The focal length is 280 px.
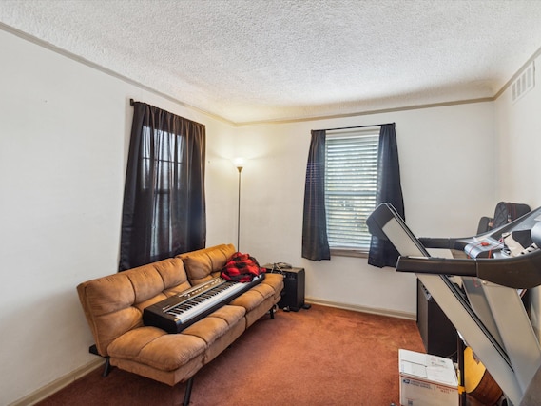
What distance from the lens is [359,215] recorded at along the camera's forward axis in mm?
3713

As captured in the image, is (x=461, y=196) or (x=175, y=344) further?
(x=461, y=196)

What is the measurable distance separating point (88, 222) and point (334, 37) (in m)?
2.47

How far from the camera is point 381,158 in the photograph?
3.52m

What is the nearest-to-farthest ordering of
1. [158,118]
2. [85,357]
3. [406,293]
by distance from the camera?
[85,357] → [158,118] → [406,293]

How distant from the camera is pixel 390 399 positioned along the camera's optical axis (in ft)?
6.68

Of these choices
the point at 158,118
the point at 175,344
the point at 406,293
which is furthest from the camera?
the point at 406,293

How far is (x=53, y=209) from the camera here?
214 centimetres

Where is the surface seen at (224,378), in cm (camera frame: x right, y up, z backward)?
(-37, -141, -226)

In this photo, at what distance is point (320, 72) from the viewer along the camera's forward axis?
2.70m

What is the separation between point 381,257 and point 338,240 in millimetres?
601

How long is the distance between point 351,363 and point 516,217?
5.98 feet

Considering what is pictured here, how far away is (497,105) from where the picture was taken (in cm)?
304

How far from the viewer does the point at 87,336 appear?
2356mm

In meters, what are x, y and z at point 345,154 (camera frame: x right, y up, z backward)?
(1.01, 0.65, -3.79)

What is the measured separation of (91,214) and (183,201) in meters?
1.01

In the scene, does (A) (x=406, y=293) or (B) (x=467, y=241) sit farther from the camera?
(A) (x=406, y=293)

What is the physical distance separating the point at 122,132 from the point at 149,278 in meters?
1.38

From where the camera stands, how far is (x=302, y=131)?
4.04m

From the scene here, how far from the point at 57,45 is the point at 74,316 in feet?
6.95

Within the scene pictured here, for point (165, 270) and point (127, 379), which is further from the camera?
point (165, 270)

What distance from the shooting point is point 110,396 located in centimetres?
203

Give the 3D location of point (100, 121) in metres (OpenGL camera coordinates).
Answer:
(-1.50, 0.72, -2.46)
